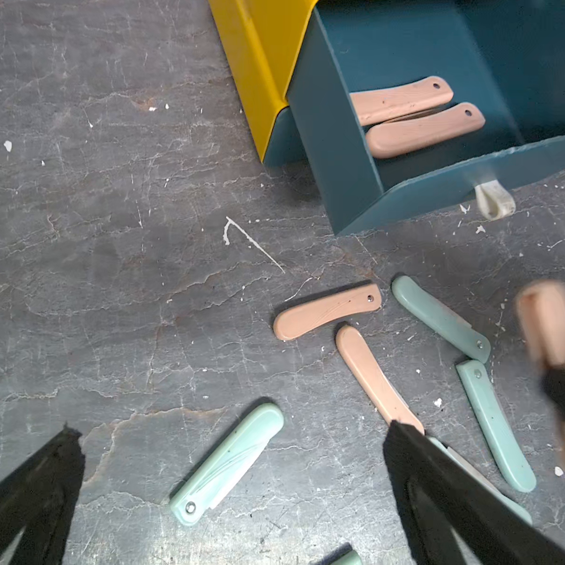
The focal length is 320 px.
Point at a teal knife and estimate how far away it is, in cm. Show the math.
Pixel: (229, 460)
Endpoints: (214, 451), (241, 476)
Size in the image = sqrt((241 - 214)^2 + (476 - 451)^2) = 37 px
Real size ≈ 2.7 cm
Distance from the camera = focal length * real size / size in the image = 320 * 2.7 / 37 = 23.4 cm
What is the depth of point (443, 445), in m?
0.257
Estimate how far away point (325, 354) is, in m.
0.264
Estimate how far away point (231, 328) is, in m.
0.260
